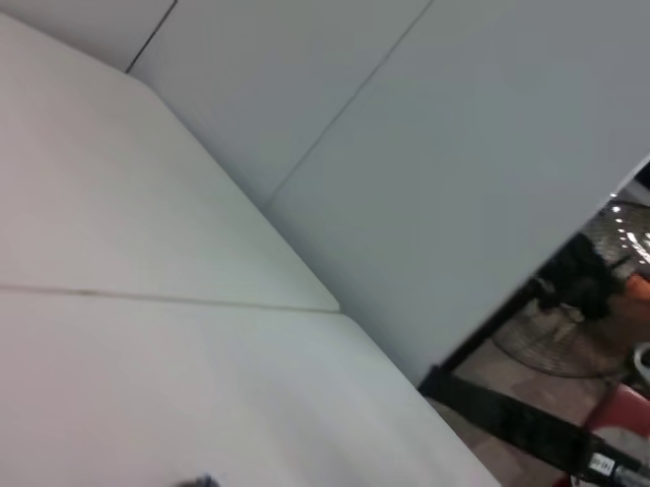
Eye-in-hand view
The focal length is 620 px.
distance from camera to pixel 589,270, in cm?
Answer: ~163.0 cm
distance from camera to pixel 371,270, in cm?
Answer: ~93.6 cm
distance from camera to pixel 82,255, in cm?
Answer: ~51.9 cm
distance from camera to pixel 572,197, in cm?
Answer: ~84.0 cm
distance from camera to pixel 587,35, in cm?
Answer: ~83.2 cm
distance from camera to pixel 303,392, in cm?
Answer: ~59.4 cm
